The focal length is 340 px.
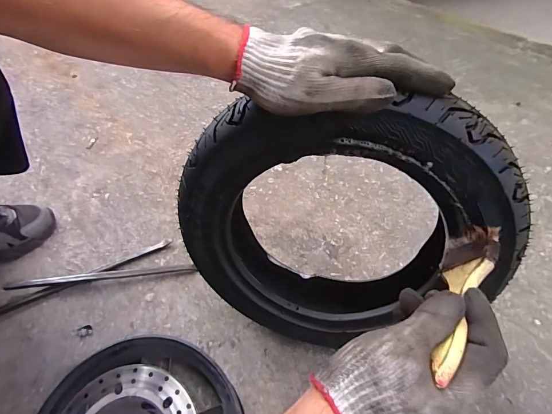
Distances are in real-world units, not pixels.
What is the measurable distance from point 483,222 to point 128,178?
689 mm

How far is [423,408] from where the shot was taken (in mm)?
233

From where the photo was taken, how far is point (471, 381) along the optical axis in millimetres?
241

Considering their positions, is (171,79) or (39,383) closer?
(39,383)

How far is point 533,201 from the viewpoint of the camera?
28.54 inches

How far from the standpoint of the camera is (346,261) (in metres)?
0.630

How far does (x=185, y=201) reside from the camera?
0.396 m

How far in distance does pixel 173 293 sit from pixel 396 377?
44.4 cm

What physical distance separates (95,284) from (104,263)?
4.2cm

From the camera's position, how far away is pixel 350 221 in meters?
0.684

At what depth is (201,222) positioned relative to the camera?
413mm

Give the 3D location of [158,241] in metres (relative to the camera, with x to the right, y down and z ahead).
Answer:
(-0.234, 0.068, 0.650)

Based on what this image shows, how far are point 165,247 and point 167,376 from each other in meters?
0.275

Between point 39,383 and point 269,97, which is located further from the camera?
point 39,383

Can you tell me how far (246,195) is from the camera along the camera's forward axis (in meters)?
0.721

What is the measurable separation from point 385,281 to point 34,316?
592 millimetres

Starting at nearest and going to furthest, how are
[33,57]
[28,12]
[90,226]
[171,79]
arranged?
[28,12], [90,226], [171,79], [33,57]

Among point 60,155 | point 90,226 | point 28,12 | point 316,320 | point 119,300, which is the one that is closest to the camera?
point 28,12

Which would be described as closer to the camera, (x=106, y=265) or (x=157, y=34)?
(x=157, y=34)

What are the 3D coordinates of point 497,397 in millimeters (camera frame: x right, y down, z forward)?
(315, 271, 501)

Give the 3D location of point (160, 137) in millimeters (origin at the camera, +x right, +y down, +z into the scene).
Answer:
(-300, -179, 849)

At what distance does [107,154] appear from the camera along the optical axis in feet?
2.673

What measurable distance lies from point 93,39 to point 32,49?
4.118 ft
